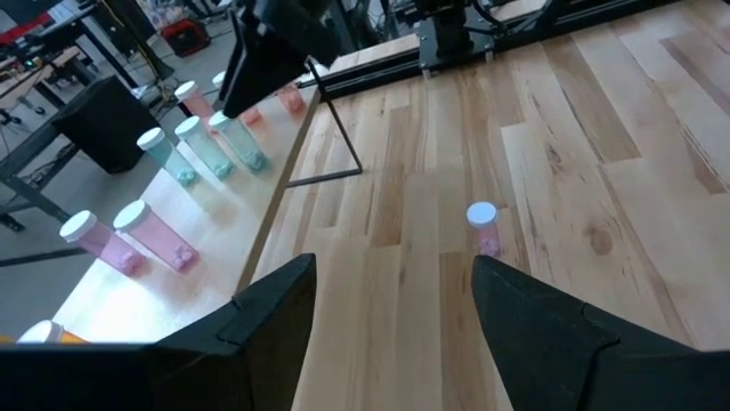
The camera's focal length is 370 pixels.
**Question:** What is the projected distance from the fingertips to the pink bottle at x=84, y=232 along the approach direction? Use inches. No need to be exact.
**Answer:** 7 in.

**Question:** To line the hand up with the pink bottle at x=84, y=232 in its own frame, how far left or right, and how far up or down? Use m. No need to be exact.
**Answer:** Left: 0.24 m; down: 0.06 m.

